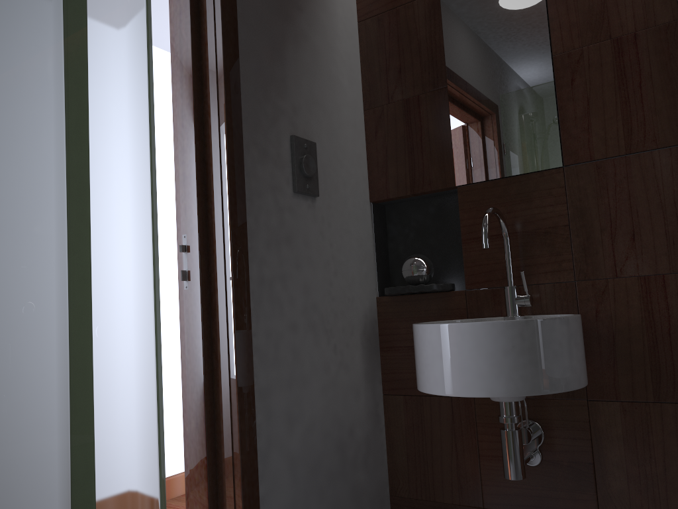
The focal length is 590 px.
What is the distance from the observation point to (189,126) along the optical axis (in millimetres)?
1467

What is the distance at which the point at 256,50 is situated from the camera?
157 cm

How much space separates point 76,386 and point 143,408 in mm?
38

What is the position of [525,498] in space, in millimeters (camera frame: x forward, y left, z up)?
(1638, -520, -679)

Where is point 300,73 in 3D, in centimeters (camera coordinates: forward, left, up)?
(173, 11, 53)

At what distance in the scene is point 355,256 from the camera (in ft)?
6.12

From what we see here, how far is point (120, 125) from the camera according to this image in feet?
0.97

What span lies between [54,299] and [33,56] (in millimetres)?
109

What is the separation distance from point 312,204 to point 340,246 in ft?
0.58

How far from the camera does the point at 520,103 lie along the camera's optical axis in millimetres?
1699

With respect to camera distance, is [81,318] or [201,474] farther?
[201,474]

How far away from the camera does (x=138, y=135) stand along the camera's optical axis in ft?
1.00

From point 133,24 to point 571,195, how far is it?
1499 mm

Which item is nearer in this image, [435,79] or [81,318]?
[81,318]

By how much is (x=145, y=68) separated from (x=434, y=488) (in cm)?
174

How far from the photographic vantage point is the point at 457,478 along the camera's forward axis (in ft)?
5.75

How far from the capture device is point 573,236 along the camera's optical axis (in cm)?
160

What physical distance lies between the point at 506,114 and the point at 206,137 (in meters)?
0.87

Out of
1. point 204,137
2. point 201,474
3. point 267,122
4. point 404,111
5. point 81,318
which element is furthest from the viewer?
point 404,111

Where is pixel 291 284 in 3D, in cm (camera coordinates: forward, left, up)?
(158, 13, -8)

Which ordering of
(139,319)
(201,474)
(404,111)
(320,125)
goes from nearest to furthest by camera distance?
(139,319) < (201,474) < (320,125) < (404,111)

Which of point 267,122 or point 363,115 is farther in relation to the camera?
point 363,115

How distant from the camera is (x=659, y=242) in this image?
1485 millimetres
